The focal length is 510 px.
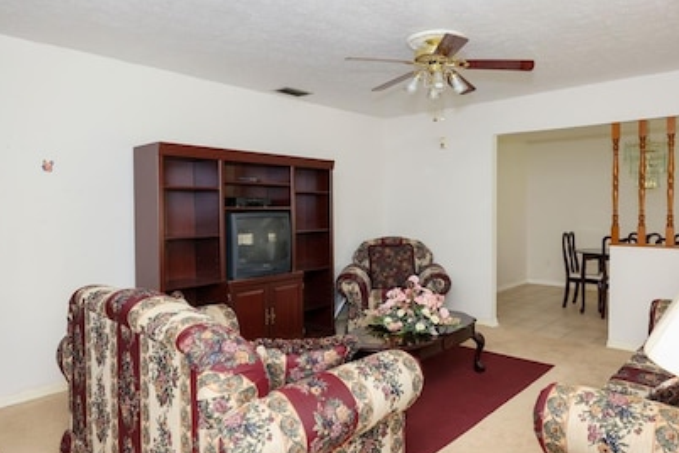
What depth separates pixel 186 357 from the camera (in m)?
1.62

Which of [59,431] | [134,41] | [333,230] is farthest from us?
[333,230]

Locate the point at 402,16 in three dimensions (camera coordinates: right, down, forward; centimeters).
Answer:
(39, -125, 312)

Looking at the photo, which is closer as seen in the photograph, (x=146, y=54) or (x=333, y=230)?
(x=146, y=54)

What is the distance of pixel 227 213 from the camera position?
4.47 meters

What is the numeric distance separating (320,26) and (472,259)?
10.9ft

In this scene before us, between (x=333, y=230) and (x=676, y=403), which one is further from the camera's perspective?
(x=333, y=230)

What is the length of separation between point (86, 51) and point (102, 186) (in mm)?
989

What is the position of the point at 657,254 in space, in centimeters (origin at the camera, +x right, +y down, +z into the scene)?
(288, 25, 431)

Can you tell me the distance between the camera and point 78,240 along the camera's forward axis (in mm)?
4018

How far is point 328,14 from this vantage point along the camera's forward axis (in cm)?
315

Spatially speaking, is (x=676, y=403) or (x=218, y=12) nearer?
(x=676, y=403)

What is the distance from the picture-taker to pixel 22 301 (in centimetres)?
374

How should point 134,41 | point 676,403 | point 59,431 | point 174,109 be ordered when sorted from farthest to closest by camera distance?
1. point 174,109
2. point 134,41
3. point 59,431
4. point 676,403

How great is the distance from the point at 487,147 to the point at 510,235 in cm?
296

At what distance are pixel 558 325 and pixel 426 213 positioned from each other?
2.02m

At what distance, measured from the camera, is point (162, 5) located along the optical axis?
3.11m

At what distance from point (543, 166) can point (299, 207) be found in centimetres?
480

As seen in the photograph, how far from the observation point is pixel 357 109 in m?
5.99

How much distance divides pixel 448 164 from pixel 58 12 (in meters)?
3.99

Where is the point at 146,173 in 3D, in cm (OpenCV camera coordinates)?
(-148, -40, 412)

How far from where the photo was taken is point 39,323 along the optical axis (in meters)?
3.81

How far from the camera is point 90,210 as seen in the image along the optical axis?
13.4 ft
